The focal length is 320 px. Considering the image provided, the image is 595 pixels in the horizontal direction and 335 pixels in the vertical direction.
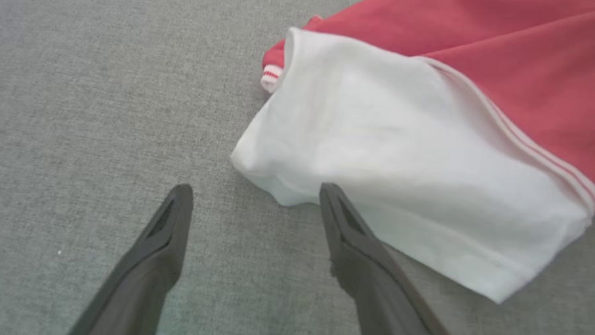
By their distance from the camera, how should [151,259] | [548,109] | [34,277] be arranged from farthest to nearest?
[548,109] → [34,277] → [151,259]

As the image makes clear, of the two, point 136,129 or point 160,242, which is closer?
point 160,242

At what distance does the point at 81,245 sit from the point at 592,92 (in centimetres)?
22.8

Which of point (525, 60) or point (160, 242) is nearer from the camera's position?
point (160, 242)

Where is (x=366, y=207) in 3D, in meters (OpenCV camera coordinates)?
(0.026, 0.015, 0.127)

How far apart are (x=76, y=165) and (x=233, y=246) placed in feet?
0.24

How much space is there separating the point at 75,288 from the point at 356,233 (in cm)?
9.9

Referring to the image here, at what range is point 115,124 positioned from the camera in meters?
0.14

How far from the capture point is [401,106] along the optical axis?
13.3 cm

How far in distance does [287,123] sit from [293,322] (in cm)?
7.2

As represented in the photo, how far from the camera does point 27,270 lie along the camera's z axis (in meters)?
0.10

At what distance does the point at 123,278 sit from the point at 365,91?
10.6 cm

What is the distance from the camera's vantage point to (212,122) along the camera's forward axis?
5.77 inches

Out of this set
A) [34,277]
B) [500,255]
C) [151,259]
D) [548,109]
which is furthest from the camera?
[548,109]

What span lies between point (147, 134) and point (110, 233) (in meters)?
0.05

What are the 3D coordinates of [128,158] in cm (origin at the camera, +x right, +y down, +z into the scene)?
(-7.2, -0.4, 12.9)

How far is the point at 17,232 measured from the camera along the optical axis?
106 mm

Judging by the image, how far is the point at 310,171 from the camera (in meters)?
0.12

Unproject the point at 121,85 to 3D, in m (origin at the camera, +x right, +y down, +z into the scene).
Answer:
(-0.086, -0.041, 0.147)

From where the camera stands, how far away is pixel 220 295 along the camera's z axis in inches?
4.45

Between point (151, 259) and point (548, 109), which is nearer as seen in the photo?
point (151, 259)

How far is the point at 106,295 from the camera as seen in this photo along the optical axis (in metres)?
0.06

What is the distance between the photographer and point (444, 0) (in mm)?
171
